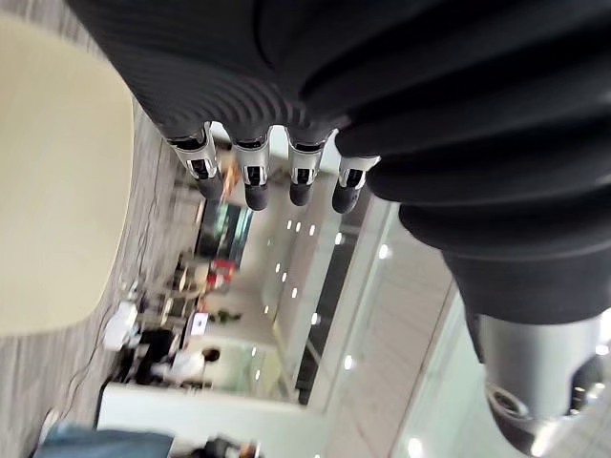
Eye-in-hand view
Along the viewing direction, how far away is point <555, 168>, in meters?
~0.053 m.
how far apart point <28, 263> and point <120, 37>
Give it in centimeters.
~42.3 cm.
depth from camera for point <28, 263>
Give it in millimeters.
~350 mm.
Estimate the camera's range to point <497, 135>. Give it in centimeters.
~5.7 cm.
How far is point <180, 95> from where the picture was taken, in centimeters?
~8.5 cm.
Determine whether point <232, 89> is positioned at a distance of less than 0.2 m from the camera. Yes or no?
Yes.
